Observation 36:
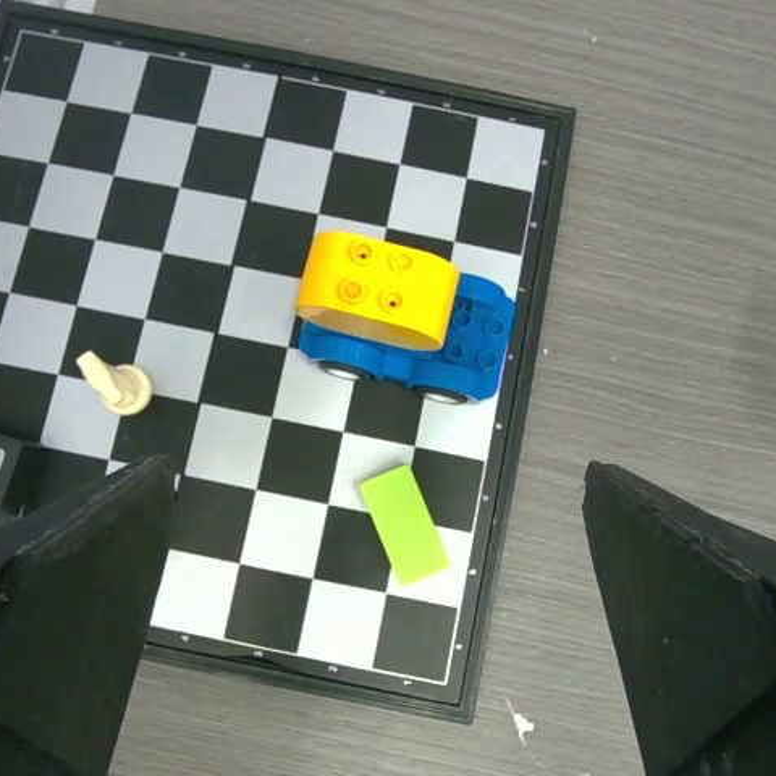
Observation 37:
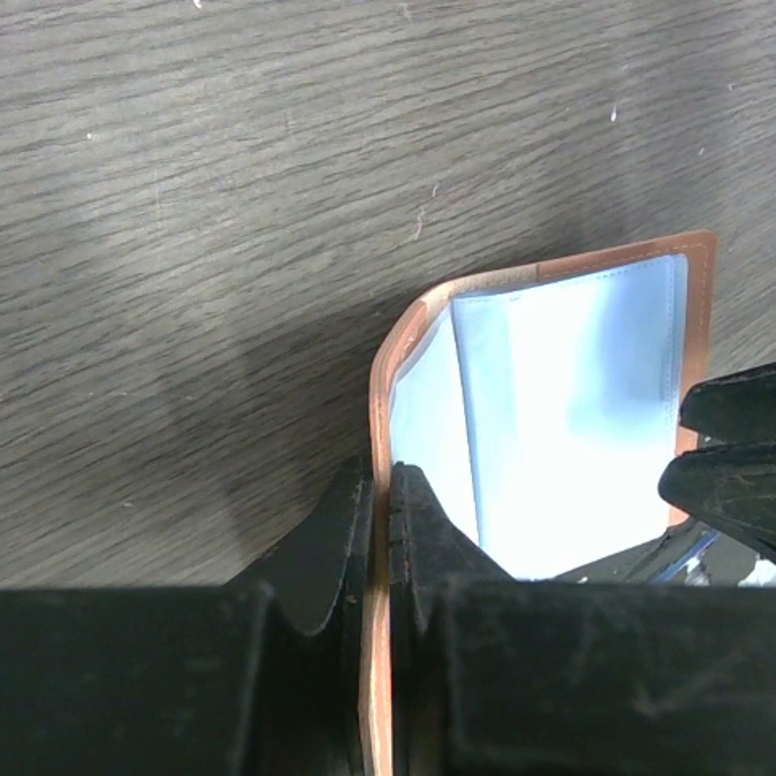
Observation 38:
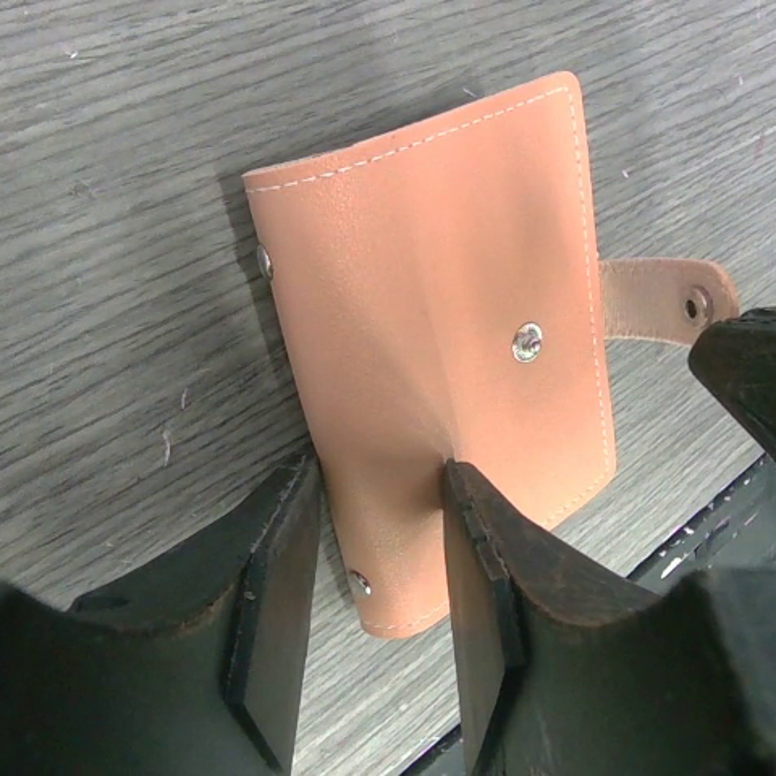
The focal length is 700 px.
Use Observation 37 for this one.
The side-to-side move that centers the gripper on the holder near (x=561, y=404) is 0.053 m to the right.
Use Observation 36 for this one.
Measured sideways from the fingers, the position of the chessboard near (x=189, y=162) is 0.099 m to the left.
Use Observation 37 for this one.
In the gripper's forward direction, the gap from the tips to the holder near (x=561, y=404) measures 0.044 m.
